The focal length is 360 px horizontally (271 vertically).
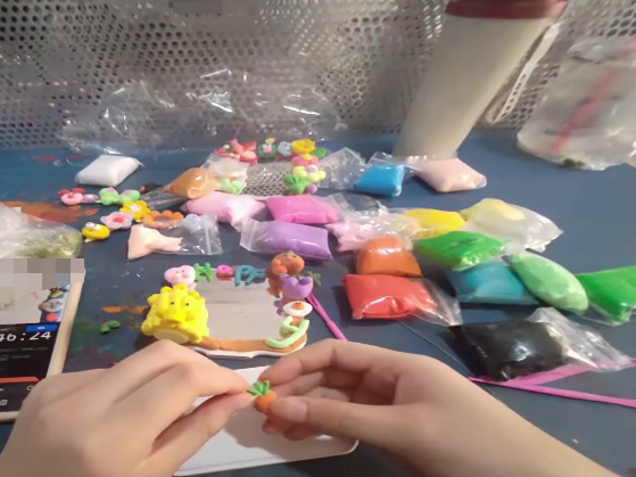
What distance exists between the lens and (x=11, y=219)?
10.49 inches

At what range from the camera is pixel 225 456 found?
0.154 metres

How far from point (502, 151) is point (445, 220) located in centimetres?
27.2

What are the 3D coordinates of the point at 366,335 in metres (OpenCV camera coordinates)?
(0.034, 0.091, 0.264)

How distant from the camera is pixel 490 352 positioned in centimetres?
24.7

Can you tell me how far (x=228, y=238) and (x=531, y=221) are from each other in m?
0.268

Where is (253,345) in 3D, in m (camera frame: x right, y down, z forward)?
(-0.040, 0.091, 0.222)

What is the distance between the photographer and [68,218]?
12.94 inches

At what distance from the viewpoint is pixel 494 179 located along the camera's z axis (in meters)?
0.524

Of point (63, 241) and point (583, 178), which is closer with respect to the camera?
point (63, 241)

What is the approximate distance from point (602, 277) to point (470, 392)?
228 mm

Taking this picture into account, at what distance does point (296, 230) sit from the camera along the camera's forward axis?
325mm

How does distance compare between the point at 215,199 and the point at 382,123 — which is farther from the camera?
the point at 382,123

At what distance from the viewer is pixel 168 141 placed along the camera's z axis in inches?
19.16

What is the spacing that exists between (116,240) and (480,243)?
29.1 centimetres

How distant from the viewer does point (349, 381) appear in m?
0.179

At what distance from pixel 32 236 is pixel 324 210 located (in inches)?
10.44

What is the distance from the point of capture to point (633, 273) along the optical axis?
34.0 cm

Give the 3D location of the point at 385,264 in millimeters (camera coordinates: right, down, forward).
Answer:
(49, 28, 306)

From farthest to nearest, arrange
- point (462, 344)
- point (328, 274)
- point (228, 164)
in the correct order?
point (228, 164)
point (328, 274)
point (462, 344)

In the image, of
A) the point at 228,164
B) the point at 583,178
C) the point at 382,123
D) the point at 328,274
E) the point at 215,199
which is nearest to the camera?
the point at 328,274

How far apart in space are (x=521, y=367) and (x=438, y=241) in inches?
5.03
